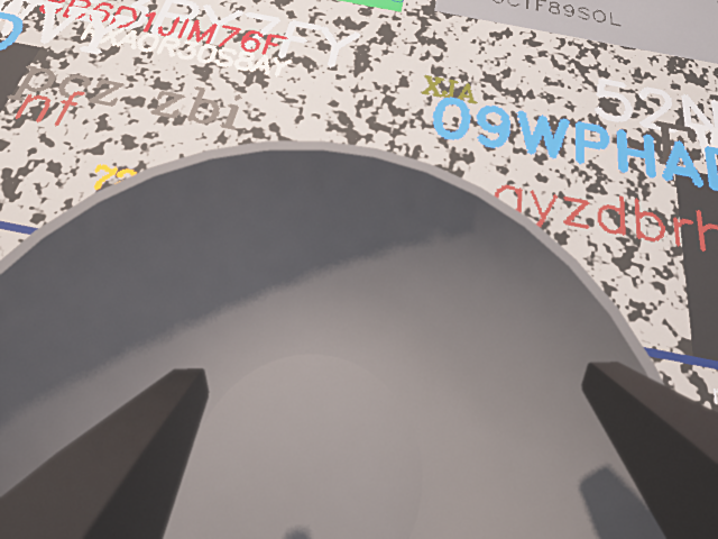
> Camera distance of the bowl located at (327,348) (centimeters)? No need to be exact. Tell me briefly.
The bowl located at (327,348) sits about 14 cm away.
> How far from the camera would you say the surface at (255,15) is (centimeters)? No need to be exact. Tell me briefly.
It's about 19 cm away.
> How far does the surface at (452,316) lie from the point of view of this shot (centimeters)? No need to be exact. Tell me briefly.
I'd estimate 13 cm.
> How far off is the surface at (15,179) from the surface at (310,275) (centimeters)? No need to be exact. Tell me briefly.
13 cm or so.
